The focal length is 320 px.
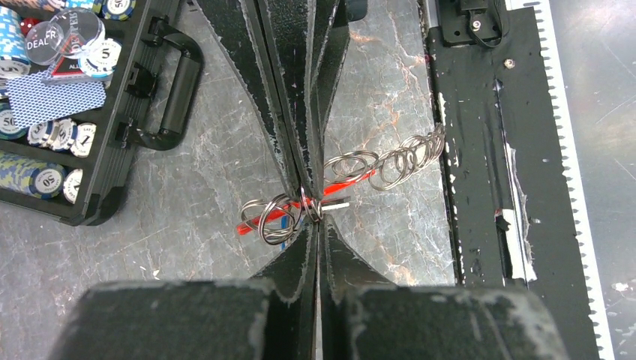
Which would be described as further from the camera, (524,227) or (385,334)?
(524,227)

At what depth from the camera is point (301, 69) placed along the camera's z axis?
0.098 metres

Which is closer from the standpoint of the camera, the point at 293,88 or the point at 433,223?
the point at 293,88

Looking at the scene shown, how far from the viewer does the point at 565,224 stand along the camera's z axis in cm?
32.2

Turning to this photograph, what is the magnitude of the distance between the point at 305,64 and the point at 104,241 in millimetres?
400

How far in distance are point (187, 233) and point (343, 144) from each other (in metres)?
0.206

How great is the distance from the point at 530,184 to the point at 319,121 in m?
0.297

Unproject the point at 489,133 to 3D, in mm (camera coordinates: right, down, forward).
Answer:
(176, -51, 343)

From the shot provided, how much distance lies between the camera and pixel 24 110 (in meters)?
0.334

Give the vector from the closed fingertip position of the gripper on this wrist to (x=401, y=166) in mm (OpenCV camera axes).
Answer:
(87, -35, 202)

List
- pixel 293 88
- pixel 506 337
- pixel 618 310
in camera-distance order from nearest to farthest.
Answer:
pixel 506 337
pixel 293 88
pixel 618 310

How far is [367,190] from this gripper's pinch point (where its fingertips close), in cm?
21.0

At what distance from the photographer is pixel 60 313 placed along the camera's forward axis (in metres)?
0.381

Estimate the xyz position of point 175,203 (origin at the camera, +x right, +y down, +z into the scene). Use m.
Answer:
(-0.173, 0.026, 0.379)

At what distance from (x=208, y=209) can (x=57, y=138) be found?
0.604 feet

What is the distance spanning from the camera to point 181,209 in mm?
377

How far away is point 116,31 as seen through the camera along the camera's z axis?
0.353 meters

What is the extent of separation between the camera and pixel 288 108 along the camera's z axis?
0.340 ft

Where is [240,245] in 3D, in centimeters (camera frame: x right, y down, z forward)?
(-9.3, 7.2, 36.4)

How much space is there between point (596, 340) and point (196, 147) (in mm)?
459

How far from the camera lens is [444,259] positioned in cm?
33.6

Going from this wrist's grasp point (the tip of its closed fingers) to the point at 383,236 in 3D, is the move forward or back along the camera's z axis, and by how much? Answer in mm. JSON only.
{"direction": "forward", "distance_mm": 196}

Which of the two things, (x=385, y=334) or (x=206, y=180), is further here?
(x=206, y=180)

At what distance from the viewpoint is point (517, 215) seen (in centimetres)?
32.9

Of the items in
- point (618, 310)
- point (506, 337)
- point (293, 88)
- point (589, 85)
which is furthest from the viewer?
point (589, 85)

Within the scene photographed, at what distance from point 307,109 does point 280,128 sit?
0.036ft

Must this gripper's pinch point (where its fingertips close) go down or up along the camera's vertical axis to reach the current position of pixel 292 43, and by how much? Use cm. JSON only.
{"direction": "up", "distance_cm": 5.9}
